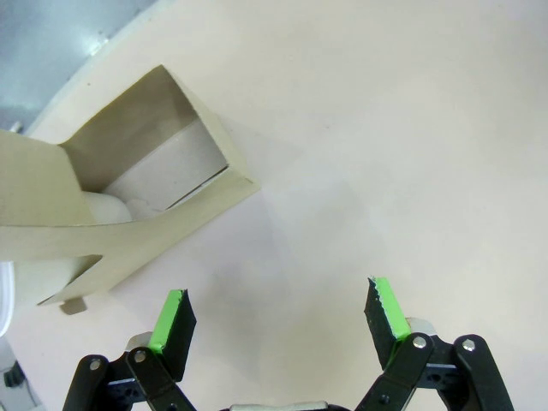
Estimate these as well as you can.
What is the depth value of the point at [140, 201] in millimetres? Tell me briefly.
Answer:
Depth: 259 mm.
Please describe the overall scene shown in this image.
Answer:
The image looks down on a pale, mostly empty surface with an open beige, box-like container on the left side and something white partly visible within it. Two black gripper fingers with bright green tips extend into view from the bottom edge. A bluish-grey area is visible beyond the surface in the upper left corner.
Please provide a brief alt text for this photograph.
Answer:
Open beige container near black-and-green gripper fingers
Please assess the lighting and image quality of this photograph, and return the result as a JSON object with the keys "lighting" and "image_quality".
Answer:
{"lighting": "bright", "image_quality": "slightly soft"}
